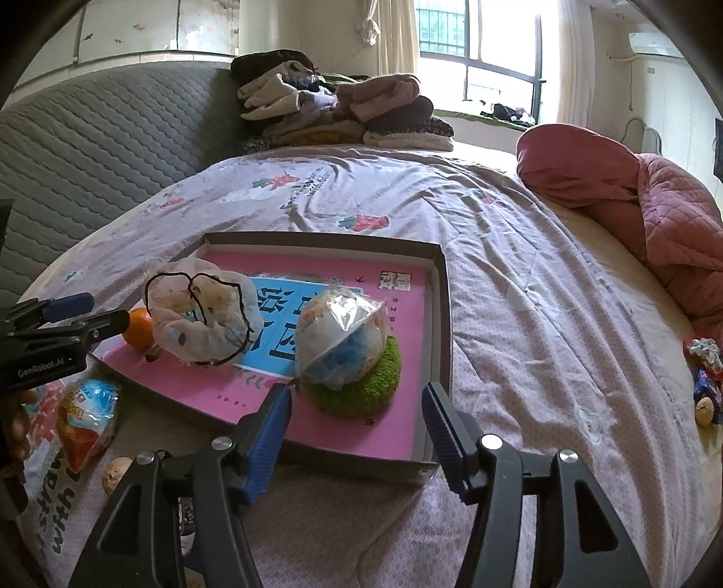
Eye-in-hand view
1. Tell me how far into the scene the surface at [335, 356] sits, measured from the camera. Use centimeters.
12.7 centimeters.
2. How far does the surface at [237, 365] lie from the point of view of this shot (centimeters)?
19.1 centimeters.
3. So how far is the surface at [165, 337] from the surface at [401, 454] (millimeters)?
181 millimeters.
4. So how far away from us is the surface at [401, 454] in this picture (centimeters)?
13.8 centimeters.
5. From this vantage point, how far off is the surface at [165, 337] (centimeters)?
17.0 centimeters.
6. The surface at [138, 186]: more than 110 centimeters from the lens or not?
No.
